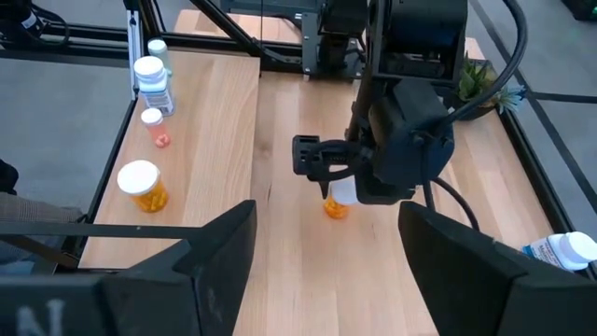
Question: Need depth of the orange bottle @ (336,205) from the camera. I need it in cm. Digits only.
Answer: 45.6

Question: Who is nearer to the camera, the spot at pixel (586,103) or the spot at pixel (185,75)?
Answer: spot at pixel (185,75)

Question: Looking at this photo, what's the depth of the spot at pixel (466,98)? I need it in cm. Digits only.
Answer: 56.2

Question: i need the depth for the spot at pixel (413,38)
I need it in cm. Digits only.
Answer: 25.3

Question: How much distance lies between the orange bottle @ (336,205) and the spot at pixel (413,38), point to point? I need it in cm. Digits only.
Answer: 26.8

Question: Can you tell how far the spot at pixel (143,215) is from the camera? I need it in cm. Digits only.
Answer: 39.6

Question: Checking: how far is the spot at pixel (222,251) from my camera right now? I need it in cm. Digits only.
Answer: 7.3

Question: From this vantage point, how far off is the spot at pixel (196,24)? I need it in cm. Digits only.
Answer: 69.6

